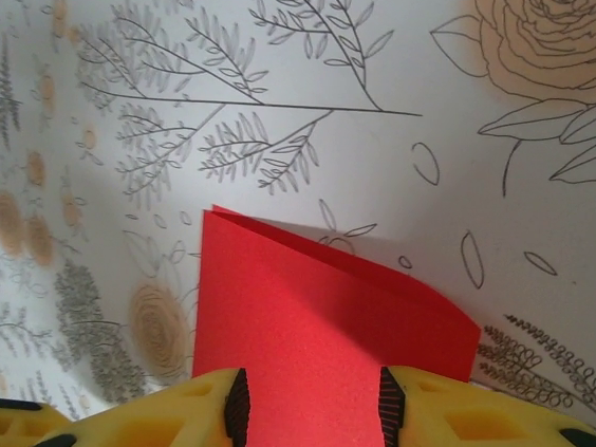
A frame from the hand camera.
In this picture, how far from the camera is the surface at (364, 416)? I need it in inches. around 4 in
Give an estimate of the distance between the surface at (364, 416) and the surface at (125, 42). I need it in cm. around 16 cm
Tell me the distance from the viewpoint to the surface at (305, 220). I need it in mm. around 119 mm
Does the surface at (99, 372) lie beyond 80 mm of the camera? yes
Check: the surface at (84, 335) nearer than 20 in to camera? yes
